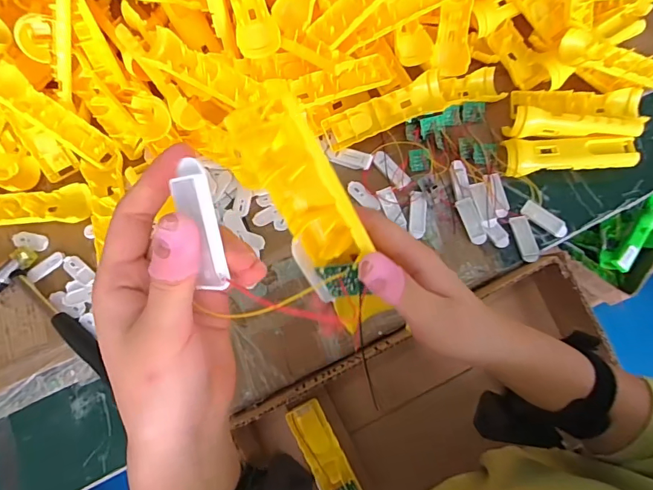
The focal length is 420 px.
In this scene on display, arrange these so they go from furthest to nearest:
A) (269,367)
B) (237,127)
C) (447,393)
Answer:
1. (447,393)
2. (269,367)
3. (237,127)

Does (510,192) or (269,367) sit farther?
(510,192)

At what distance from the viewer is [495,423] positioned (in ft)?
1.108

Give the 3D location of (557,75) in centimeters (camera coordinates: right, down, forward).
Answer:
(30.1, -22.0, 53.7)

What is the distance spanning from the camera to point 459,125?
21.88 inches

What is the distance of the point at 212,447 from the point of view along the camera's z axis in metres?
0.224

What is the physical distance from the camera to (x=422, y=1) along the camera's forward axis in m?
0.510

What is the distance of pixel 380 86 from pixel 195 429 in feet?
1.556

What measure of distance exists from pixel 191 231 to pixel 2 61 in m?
0.526

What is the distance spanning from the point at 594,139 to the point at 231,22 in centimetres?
48.1

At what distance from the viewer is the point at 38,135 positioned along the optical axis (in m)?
0.543

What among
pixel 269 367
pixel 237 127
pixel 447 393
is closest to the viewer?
pixel 237 127

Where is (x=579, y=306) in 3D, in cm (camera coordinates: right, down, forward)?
(30.2, 7.2, 49.8)

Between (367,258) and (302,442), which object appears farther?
(302,442)

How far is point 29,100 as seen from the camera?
1.684ft

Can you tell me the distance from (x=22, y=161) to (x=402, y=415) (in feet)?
1.919

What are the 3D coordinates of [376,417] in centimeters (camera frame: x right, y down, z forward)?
(6.3, 21.8, 53.5)

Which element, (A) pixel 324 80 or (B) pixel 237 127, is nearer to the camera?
(B) pixel 237 127

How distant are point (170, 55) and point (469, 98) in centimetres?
38.5

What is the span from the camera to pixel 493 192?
0.533 metres

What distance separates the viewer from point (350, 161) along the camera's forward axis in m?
0.535

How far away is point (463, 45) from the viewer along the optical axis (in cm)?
54.7

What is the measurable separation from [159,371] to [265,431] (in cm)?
37.9
